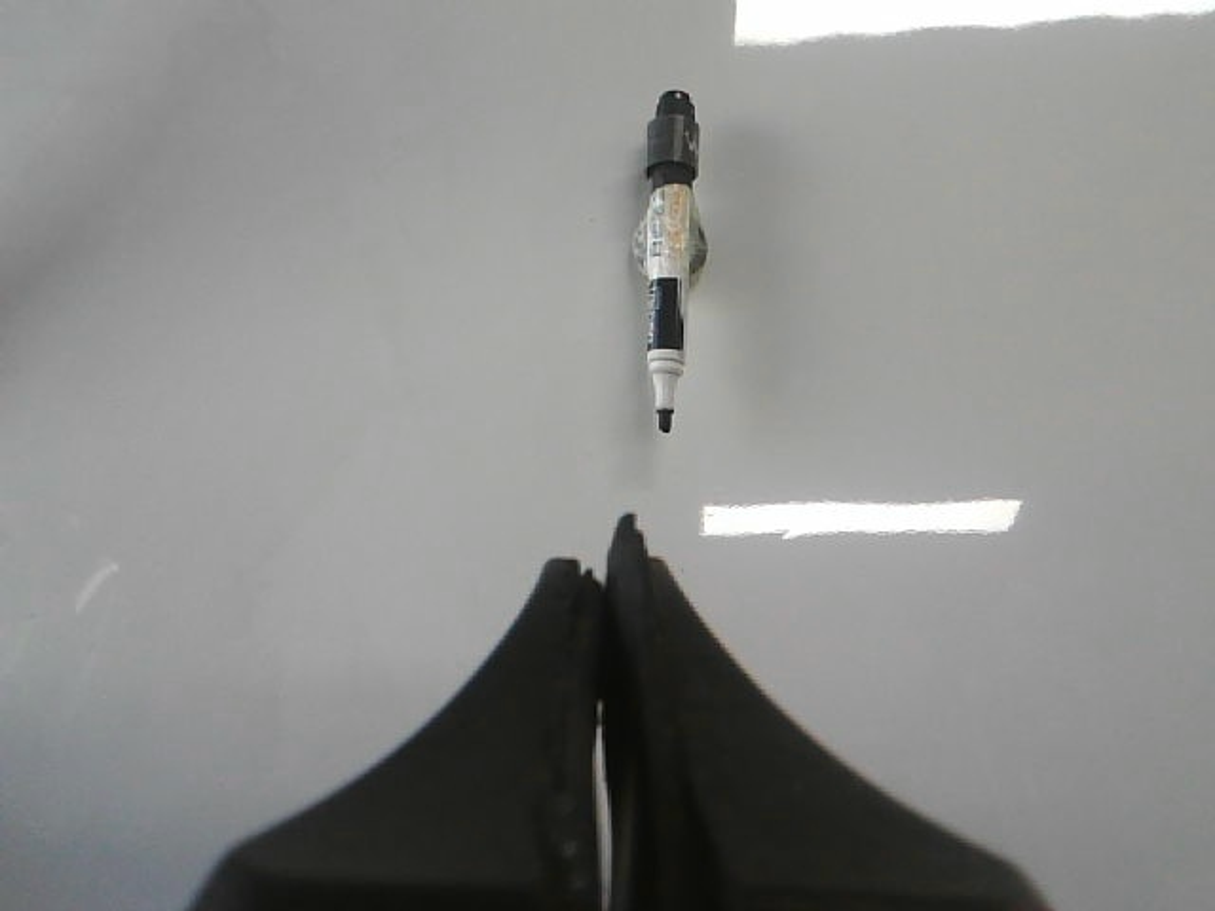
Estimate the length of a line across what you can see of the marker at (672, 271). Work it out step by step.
Real span ≈ 12.7 cm
Edges: (672, 92), (672, 416)
Span in the image = 416 - 92 = 324 px
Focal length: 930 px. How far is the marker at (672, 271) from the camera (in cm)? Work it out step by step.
Depth = focal length · real span / span in the image = 930 · 12.7 / 324 = 36.5 cm
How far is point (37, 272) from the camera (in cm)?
39.2
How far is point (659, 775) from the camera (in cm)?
7.6
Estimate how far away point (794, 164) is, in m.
0.387
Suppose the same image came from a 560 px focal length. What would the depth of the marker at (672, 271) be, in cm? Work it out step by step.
Depth = focal length · real span / span in the image = 560 · 12.7 / 324 = 22.0 cm
